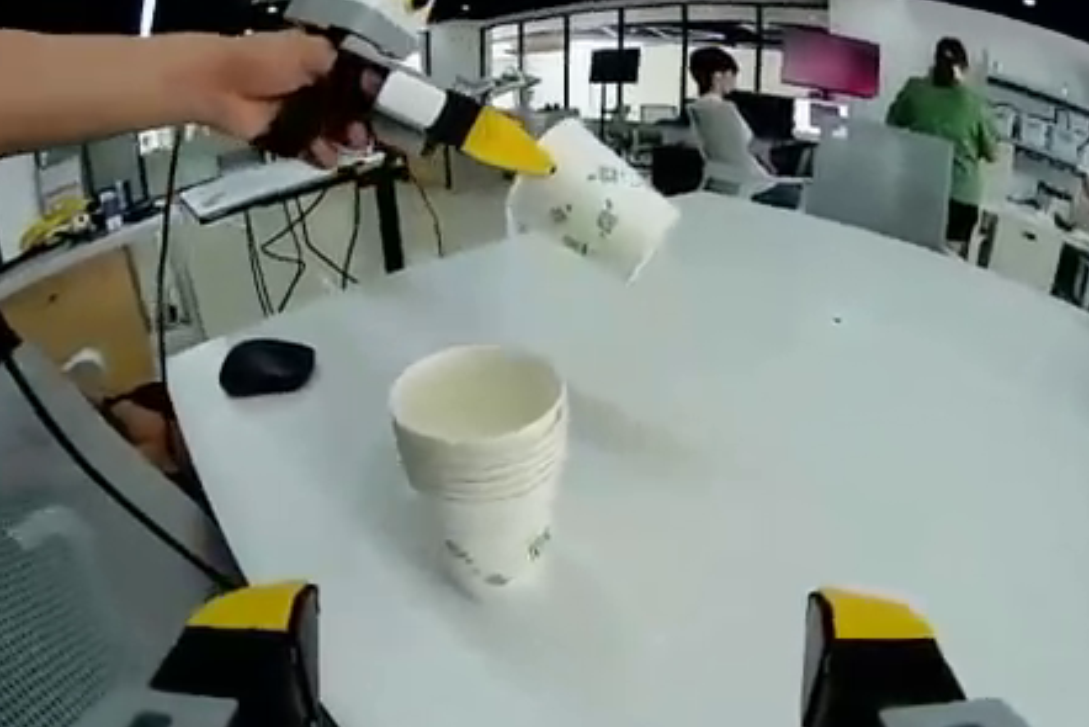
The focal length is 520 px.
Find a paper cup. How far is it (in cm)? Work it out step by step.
Position in the image: (595, 205)
Endpoints: (547, 175), (659, 243)
Apparent size = sqrt((659 - 547)^2 + (243 - 175)^2) = 131 px
Physical size: about 7.0 cm
Distance from the camera = focal length * physical size / apparent size = 520 * 7.0 / 131 = 27.8 cm
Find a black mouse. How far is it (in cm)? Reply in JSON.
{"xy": [262, 365], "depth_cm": 41.3}
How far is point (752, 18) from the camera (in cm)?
447.0
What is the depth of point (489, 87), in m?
4.69
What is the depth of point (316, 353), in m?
0.48
